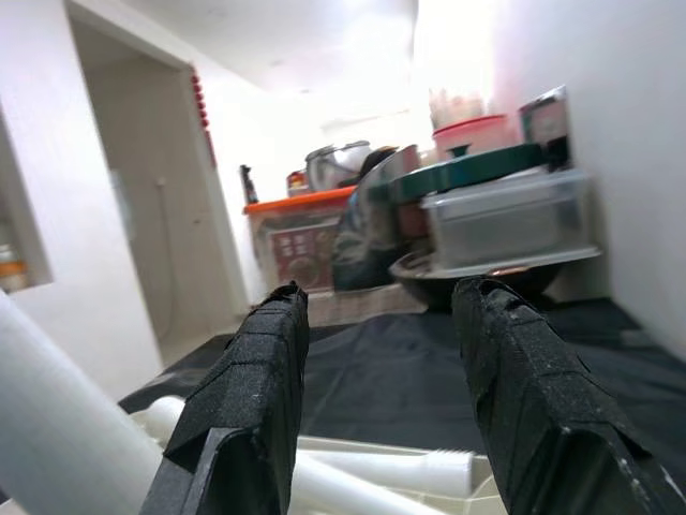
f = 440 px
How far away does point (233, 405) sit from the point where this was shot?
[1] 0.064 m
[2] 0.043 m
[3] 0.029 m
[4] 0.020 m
1
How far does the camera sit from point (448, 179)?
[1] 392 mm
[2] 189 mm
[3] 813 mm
3
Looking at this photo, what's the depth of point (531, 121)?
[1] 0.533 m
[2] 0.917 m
2
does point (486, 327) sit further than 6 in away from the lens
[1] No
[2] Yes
1
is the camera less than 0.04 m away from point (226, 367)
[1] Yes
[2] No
2
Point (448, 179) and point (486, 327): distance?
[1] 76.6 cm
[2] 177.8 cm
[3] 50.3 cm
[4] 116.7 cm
1
